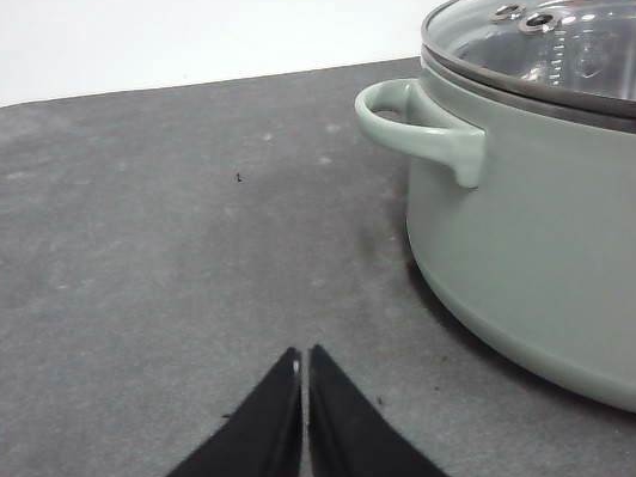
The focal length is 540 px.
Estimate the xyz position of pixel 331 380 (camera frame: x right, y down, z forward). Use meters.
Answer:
(0.003, 0.029, 0.110)

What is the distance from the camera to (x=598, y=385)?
0.220 m

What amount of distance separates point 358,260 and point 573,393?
14.9cm

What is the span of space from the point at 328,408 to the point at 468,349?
0.672ft

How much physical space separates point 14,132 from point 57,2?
0.167m

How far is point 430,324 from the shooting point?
0.302 m

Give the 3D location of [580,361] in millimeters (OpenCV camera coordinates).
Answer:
(104, 49, 218)

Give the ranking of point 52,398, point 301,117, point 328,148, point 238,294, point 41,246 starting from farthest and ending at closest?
point 301,117 → point 328,148 → point 41,246 → point 238,294 → point 52,398

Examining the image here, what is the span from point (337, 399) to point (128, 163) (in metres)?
0.467

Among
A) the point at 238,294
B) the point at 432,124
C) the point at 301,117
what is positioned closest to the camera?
the point at 432,124

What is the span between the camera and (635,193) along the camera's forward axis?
0.582 feet

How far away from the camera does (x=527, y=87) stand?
0.191 meters

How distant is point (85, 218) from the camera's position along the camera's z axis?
1.426 ft

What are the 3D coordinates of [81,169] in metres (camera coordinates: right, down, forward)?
(-0.224, -0.066, 0.514)

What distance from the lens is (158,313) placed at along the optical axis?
1.078ft

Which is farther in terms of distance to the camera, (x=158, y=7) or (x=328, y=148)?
(x=158, y=7)

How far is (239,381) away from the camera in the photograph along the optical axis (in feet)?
0.915

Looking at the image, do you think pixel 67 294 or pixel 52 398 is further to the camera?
pixel 67 294

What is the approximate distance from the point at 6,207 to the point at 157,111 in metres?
0.230

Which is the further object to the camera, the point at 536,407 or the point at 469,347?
the point at 469,347

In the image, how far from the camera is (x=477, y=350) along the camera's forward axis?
28.3 cm

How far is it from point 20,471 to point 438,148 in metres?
0.231

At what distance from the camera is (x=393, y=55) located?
0.727m
